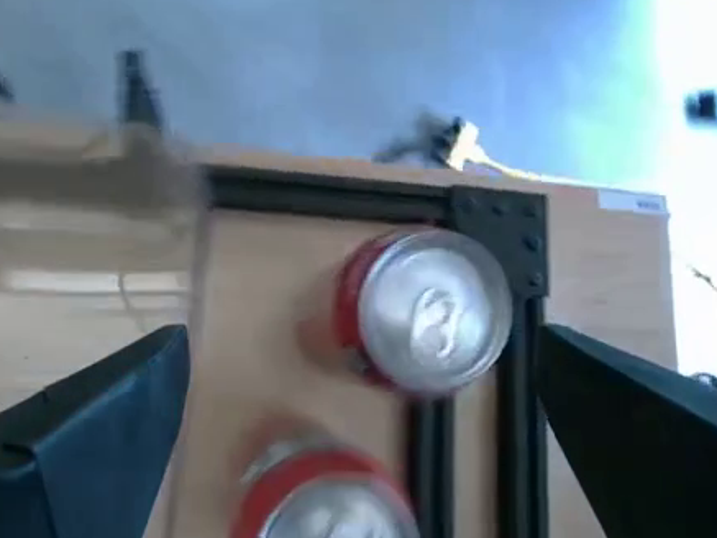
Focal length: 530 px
- Estimate depth: the spot at pixel (114, 258). Give it in cm. Digits only.
= 28.3
- What distance is the spot at pixel (652, 92) from the camera at (cm)? Digits only.
= 165.5
- What's the depth of the spot at pixel (483, 519) in this frame (cm)? Digits only.
= 30.4
- How far away from the viewer does the spot at pixel (489, 89) sit (cm)? Digits only.
= 148.9
- Where along the depth axis is the spot at pixel (538, 533), counting from the camera (cm)? Digits only.
= 30.1
- How far off is the spot at pixel (222, 300) from whoever took this picture (cm)? Digits only.
= 29.3
- How far would I have to move to get from the spot at pixel (31, 128) to the spot at pixel (222, 300) in a straight line (cm)? Digits only.
= 14.1
